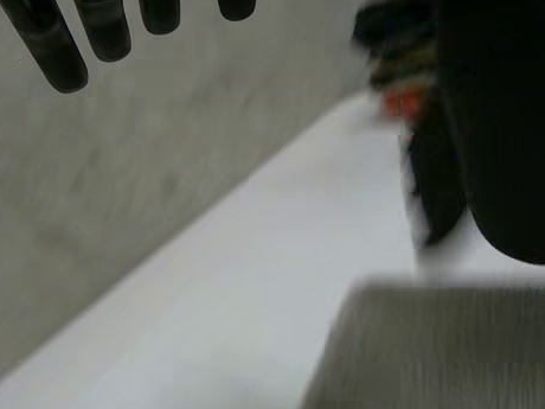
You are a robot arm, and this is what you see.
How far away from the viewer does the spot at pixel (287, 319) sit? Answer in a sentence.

The distance from the camera to the spot at pixel (287, 319) is 38.4 centimetres.

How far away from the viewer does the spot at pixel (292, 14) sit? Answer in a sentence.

The distance from the camera to the spot at pixel (292, 14) is 87.5 centimetres.

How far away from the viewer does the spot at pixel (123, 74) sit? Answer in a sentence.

The distance from the camera to the spot at pixel (123, 74) is 66.4 centimetres.

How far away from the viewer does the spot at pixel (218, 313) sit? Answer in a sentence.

The distance from the camera to the spot at pixel (218, 313) is 44.4 centimetres.

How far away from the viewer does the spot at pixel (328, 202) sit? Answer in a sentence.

The distance from the camera to the spot at pixel (328, 202) is 54.4 centimetres.

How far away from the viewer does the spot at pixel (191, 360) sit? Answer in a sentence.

The distance from the camera to the spot at pixel (191, 360) is 39.8 centimetres.

